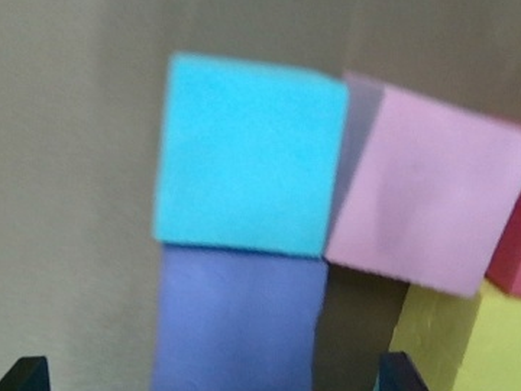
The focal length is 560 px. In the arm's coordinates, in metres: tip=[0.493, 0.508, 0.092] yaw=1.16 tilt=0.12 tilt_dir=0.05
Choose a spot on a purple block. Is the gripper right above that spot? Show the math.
Purple block: pixel (238, 312)
Spot straight below the gripper: (215, 316)
Gap right in the picture ≈ 0.007 m
Gap up in the picture ≈ 0.001 m
Picture right, in the arm's axes = (cos(yaw), sin(yaw)) = (cos(1.16), sin(1.16)) = (0.399, 0.917)
Picture up, in the arm's axes = (-sin(yaw), cos(yaw)) = (-0.917, 0.399)
Move = gap right * picture right + gap up * picture up = 0.007 * (0.399, 0.917) + 0.001 * (-0.917, 0.399) = (0.002, 0.007) m
Target = tip + move = (0.493, 0.508) + (0.002, 0.007) = (0.495, 0.515) m
Distance to move = sqrt(0.002^2 + 0.007^2) = 0.007 m
Lined up (within 0.02 m)? 0.007 < 0.02, so yes
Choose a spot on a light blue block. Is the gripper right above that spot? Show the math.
Light blue block: pixel (253, 131)
Spot straight below the gripper: (215, 316)
Gap right in the picture ≈ 0.013 m
Gap up in the picture ≈ 0.062 m
Picture right, in the arm's axes = (cos(yaw), sin(yaw)) = (cos(1.16), sin(1.16)) = (0.399, 0.917)
Picture up, in the arm's axes = (-sin(yaw), cos(yaw)) = (-0.917, 0.399)
Move = gap right * picture right + gap up * picture up = 0.013 * (0.399, 0.917) + 0.062 * (-0.917, 0.399) = (-0.052, 0.037) m
Target = tip + move = (0.493, 0.508) + (-0.052, 0.037) = (0.441, 0.545) m
Distance to move = sqrt((-0.052)^2 + 0.037^2) = 0.064 m
Lined up (within 0.02 m)? 0.064 >= 0.02, so no
